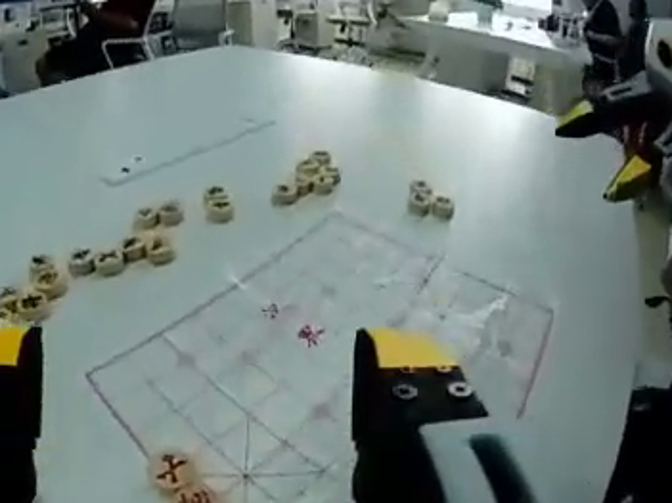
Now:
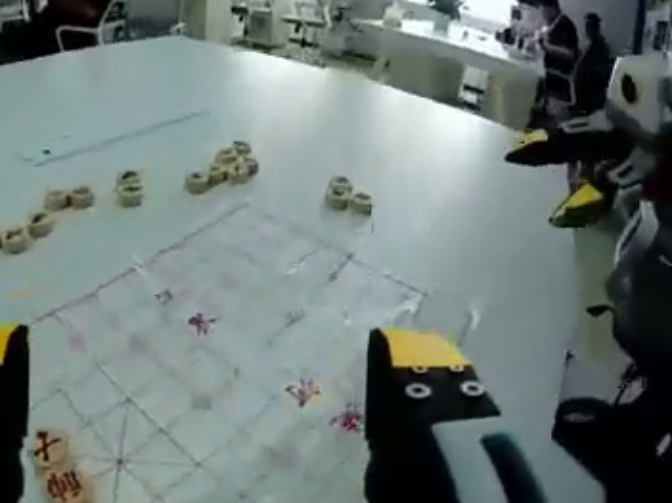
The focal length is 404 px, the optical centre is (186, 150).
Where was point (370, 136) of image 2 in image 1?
[439, 138]
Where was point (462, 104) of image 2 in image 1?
[513, 96]
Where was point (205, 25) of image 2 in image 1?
[252, 31]
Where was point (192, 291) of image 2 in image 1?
[295, 304]
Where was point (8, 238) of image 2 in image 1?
[102, 260]
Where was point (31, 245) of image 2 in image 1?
[126, 267]
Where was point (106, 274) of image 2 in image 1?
[208, 292]
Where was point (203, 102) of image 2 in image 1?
[273, 111]
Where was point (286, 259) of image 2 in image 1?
[380, 266]
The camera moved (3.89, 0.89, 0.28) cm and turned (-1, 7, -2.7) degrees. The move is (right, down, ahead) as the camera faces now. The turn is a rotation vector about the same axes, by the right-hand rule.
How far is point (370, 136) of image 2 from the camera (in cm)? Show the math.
In image 1: (439, 138)
Lens distortion: too large to triangulate
Depth ≈ 56.4 cm
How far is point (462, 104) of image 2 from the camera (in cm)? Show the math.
In image 1: (513, 96)
Lens distortion: too large to triangulate
Depth ≈ 302.1 cm
